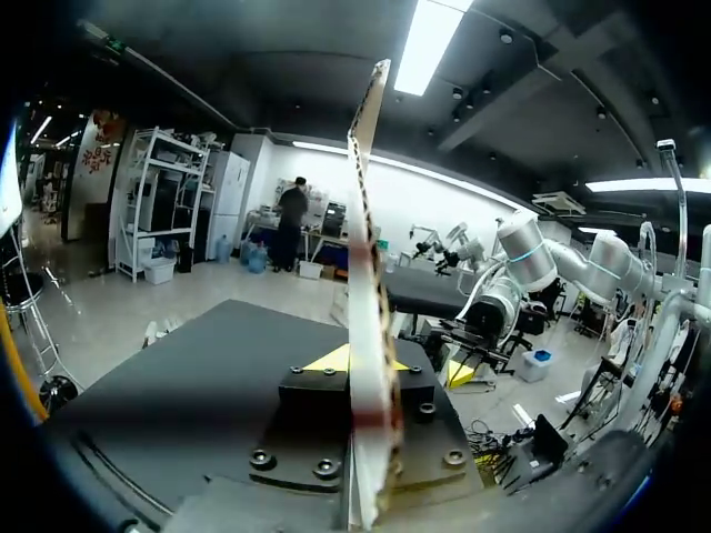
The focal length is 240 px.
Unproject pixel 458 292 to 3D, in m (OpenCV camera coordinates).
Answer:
(0.799, 0.256, 1.731)

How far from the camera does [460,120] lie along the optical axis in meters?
2.919

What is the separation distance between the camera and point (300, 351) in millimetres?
546

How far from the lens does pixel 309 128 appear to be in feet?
13.706

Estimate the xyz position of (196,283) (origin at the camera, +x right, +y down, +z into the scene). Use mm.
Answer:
(-2032, 295, 2448)

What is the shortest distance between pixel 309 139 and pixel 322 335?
4.571 metres

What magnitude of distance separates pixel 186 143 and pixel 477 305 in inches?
135.76

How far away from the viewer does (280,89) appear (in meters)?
3.216

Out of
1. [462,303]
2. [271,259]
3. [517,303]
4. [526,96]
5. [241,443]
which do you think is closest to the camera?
[241,443]

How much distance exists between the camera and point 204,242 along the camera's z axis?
3332mm

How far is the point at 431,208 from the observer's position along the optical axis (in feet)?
15.878

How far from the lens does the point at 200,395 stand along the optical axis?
11.46 inches

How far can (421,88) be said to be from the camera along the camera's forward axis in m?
1.661

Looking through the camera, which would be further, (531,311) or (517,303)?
(531,311)

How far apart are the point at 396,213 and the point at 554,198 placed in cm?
346.6

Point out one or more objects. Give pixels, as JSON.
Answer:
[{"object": "board", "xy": [367, 278]}]

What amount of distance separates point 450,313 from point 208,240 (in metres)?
3.745
